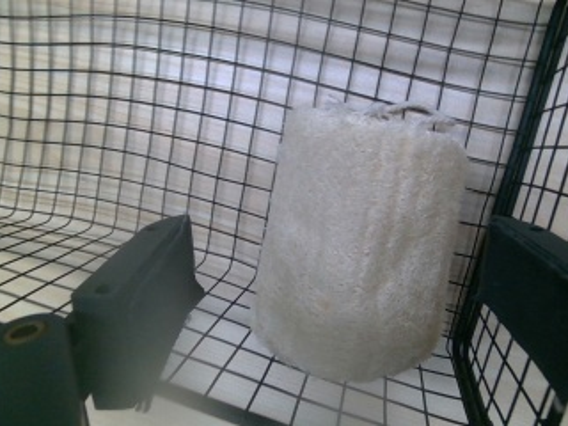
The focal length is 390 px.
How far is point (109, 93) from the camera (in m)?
0.191
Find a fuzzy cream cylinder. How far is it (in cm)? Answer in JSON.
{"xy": [362, 240], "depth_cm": 10.5}
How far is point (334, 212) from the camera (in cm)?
10.7
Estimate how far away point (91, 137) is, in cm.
19.8
